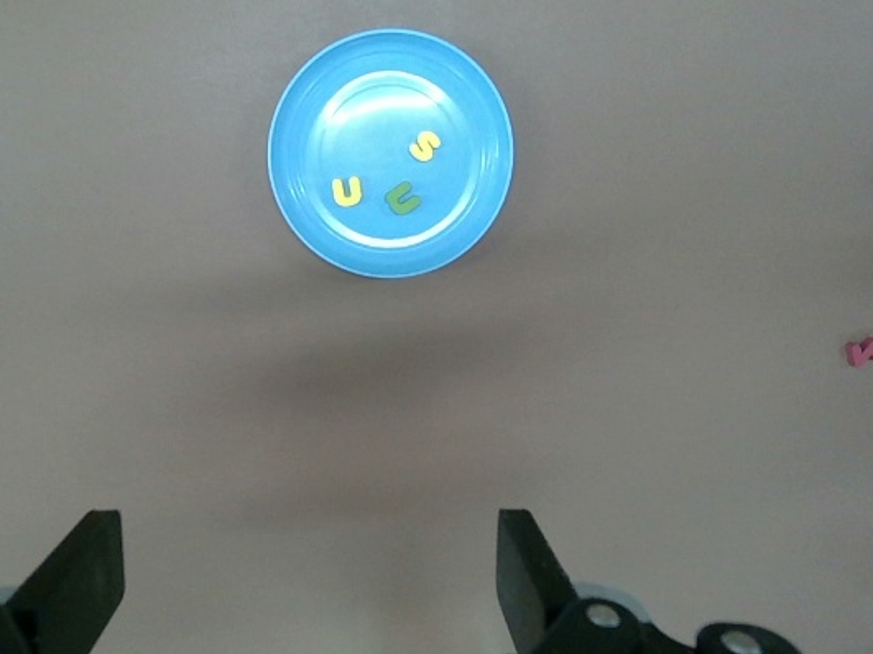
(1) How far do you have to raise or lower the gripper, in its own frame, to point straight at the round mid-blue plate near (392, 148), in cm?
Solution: 14.1 centimetres up
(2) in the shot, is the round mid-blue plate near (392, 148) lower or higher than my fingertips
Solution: higher
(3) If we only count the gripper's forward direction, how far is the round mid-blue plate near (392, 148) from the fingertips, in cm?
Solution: approximately 37.8 centimetres
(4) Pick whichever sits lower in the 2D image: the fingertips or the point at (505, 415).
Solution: the fingertips
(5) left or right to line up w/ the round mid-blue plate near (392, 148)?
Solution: right
